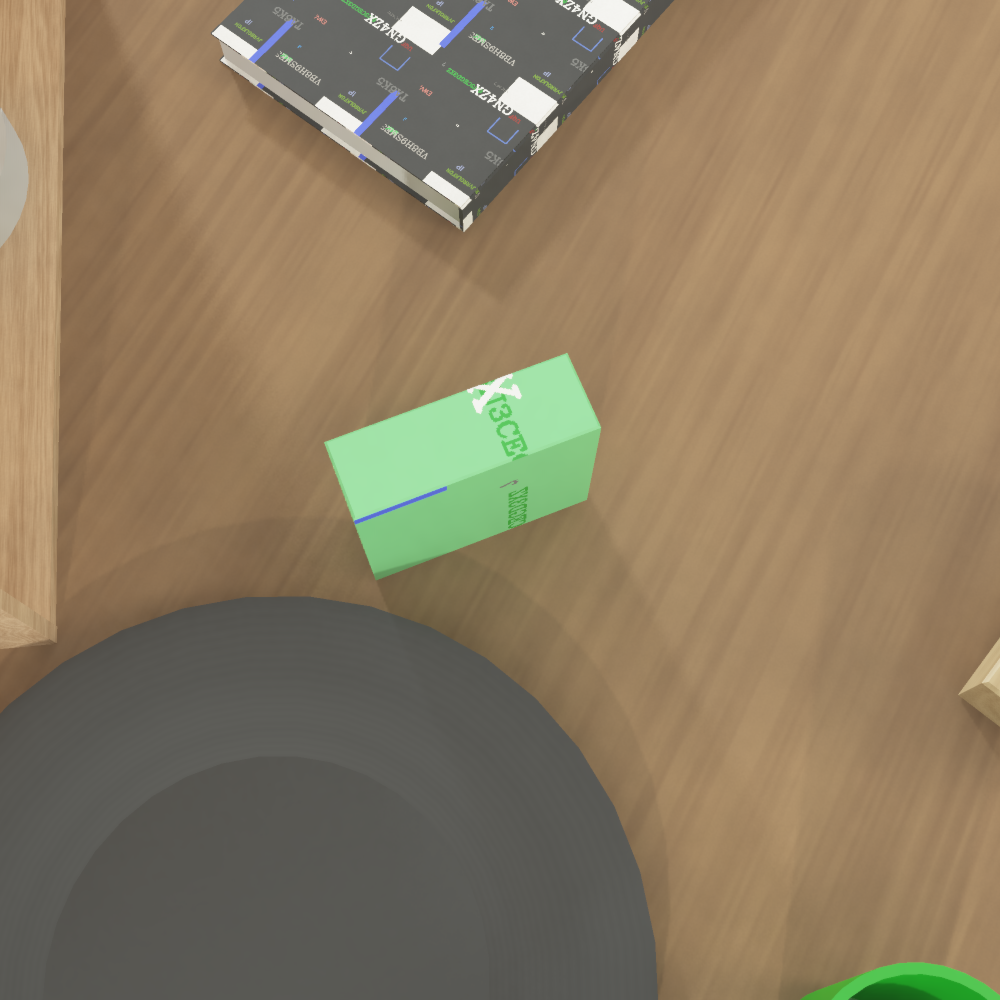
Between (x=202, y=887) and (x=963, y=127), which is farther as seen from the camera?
(x=963, y=127)

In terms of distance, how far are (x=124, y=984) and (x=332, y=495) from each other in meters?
0.182

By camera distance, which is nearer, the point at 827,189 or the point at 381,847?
the point at 381,847

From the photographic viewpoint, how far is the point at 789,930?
426 mm

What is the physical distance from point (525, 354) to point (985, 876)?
0.820 ft

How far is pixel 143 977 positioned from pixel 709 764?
204 mm

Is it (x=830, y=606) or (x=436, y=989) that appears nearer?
(x=436, y=989)

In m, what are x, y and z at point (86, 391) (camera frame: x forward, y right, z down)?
(0.489, -0.160, -0.042)

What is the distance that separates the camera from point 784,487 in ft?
1.563

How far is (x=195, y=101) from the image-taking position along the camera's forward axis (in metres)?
0.531

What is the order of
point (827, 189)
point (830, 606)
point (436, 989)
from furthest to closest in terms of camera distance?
point (827, 189) → point (830, 606) → point (436, 989)

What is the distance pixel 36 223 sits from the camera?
19.90 inches

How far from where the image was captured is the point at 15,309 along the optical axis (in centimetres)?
49.3

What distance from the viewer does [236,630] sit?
444mm

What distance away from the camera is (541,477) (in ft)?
1.405

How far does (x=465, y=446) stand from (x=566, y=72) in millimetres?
196

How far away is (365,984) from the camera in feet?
1.370

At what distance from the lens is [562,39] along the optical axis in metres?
0.519

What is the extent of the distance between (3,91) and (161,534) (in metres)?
0.206

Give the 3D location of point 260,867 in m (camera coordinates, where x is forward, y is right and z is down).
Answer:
(0.429, -0.081, 0.125)

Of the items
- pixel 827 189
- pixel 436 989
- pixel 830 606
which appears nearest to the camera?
pixel 436 989

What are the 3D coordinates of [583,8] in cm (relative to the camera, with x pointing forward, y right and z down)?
(52.4, 3.5, -20.3)

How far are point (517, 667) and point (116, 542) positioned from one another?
0.512 ft
